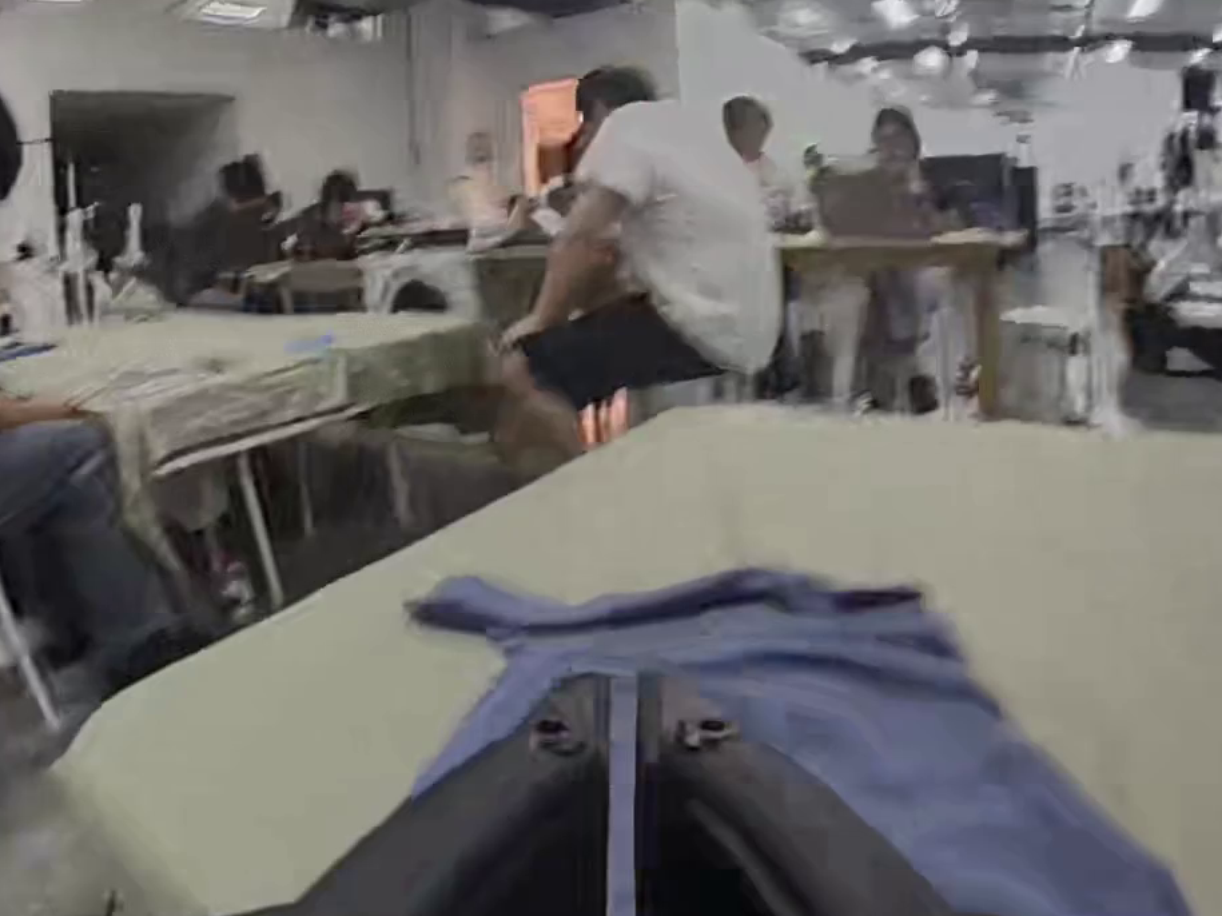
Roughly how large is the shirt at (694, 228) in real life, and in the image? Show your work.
True size: about 68.5 cm
Edges: (625, 106), (769, 359)
Size in the image = sqrt((769 - 625)^2 + (359 - 106)^2) = 291 px
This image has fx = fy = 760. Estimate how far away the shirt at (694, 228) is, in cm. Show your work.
Depth = focal length * true size / size in the image = 760 * 68.5 / 291 = 178.9 cm
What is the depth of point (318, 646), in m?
0.61
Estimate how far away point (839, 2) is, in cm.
845.0
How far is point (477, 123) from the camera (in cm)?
789.8
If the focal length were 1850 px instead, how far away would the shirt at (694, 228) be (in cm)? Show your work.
Depth = focal length * true size / size in the image = 1850 * 68.5 / 291 = 435.5 cm
